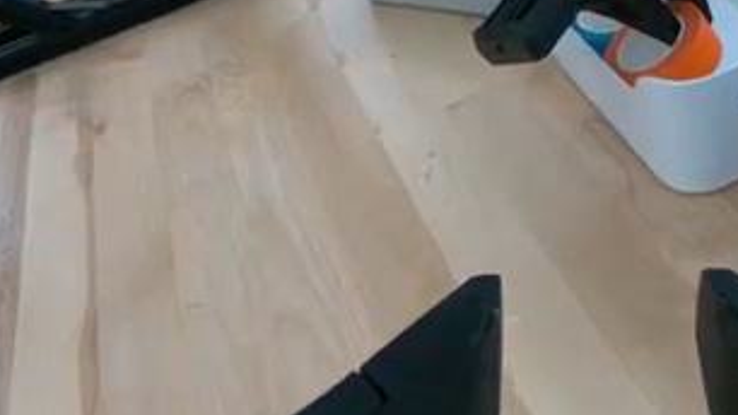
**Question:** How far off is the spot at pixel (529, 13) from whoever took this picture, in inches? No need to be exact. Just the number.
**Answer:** 14

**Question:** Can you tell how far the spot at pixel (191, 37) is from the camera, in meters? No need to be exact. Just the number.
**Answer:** 0.70

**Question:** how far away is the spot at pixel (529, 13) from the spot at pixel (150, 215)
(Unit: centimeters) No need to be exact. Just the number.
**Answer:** 29

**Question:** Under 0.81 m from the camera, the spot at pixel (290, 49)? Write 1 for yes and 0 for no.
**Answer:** 1

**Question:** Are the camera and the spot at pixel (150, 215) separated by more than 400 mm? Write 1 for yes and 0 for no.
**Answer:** 1

